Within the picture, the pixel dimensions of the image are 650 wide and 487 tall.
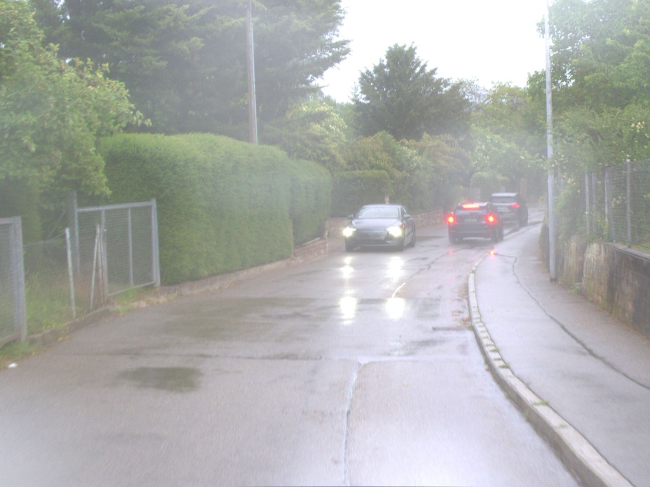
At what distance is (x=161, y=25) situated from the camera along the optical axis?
1493 inches

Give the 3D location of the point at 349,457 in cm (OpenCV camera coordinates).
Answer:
(16, 133, 872)

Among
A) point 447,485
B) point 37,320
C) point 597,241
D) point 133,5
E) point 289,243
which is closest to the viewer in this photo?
point 447,485

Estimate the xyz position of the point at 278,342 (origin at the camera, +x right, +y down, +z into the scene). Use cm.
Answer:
(-51, 108, 1524)

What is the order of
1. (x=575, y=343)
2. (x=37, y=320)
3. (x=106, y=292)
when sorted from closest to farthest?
1. (x=575, y=343)
2. (x=37, y=320)
3. (x=106, y=292)

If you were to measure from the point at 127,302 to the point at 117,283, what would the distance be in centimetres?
56

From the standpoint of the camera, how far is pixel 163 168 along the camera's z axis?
23.7m

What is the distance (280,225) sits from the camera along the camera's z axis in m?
32.7

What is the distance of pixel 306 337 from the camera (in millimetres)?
15724

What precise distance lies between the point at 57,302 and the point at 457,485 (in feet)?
33.7

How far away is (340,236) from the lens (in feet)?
144

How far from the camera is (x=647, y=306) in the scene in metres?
15.4

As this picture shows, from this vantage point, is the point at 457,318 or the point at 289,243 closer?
the point at 457,318

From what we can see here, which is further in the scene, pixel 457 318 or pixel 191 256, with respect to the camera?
pixel 191 256

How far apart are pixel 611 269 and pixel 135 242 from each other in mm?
8584

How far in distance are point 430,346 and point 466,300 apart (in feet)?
19.9

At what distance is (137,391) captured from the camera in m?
11.4

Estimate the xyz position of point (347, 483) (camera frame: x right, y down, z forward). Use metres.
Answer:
(0.13, 1.36, 7.93)

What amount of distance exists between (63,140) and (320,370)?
5.99 meters

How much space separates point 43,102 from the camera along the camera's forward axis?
56.6 feet

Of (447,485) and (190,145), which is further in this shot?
(190,145)

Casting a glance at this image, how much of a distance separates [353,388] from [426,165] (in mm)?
47949

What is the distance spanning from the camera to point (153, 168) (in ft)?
77.7
